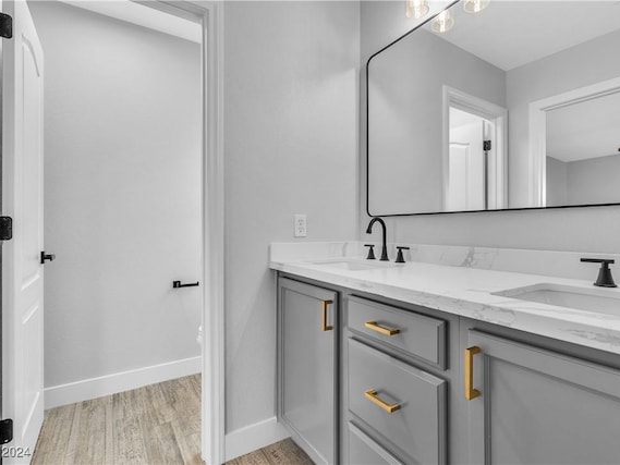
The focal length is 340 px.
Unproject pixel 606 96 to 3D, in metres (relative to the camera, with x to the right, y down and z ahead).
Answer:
(0.93, -0.43, 1.03)

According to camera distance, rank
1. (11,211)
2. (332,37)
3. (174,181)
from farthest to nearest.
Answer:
1. (174,181)
2. (332,37)
3. (11,211)

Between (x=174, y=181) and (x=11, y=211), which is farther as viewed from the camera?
(x=174, y=181)

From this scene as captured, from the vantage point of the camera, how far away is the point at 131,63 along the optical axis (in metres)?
2.24

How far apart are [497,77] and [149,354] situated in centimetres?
253

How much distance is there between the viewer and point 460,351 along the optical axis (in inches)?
30.9

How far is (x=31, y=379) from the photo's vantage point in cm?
150

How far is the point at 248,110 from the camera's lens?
5.23 feet

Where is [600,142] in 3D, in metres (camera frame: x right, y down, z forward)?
(0.92, -0.29, 1.04)

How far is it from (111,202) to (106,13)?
1.19 meters

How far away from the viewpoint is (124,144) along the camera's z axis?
221 centimetres

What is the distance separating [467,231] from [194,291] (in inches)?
74.8

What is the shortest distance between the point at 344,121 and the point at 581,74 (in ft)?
3.49

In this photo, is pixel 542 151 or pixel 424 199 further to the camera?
pixel 424 199

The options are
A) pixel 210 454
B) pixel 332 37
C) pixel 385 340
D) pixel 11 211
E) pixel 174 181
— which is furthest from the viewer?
pixel 174 181

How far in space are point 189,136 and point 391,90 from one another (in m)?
1.48

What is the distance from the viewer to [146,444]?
163 cm

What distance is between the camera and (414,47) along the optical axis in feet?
5.33

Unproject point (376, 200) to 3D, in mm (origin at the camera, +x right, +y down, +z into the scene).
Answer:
(368, -175, 1843)

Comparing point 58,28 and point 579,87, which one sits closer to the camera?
point 579,87

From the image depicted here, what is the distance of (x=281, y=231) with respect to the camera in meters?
1.68

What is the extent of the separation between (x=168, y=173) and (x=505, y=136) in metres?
2.05

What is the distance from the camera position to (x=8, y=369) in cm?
120
